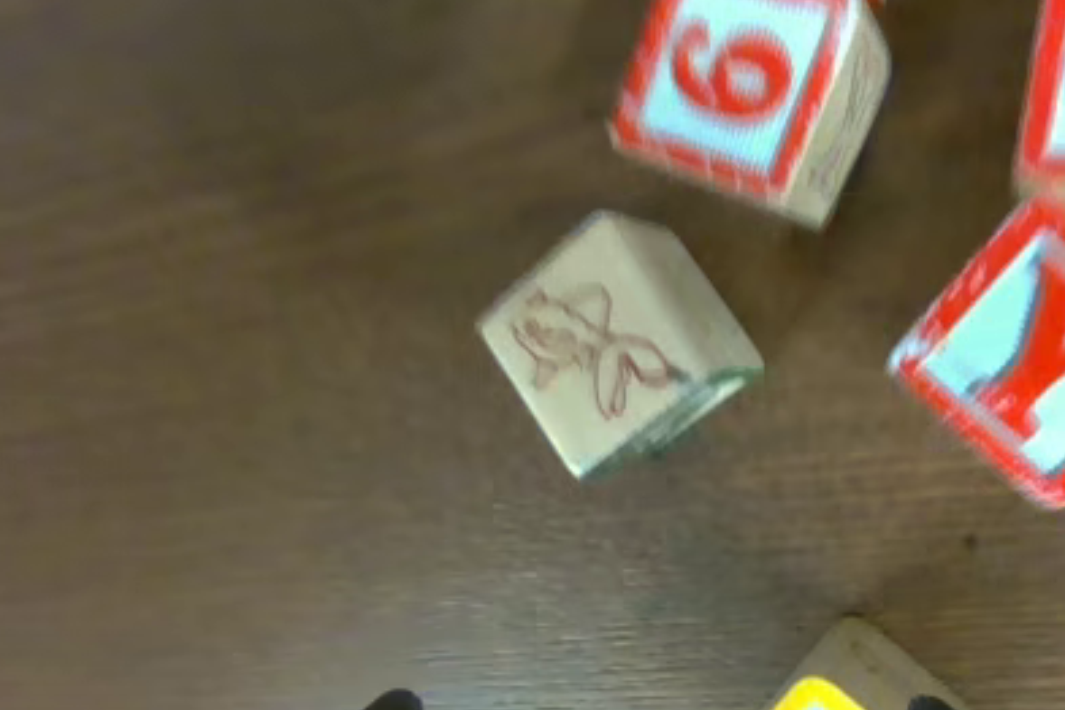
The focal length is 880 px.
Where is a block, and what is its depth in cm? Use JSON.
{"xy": [616, 337], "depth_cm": 14.4}
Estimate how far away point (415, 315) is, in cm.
19.7
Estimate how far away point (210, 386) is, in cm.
22.3
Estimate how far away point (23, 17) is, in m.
0.242
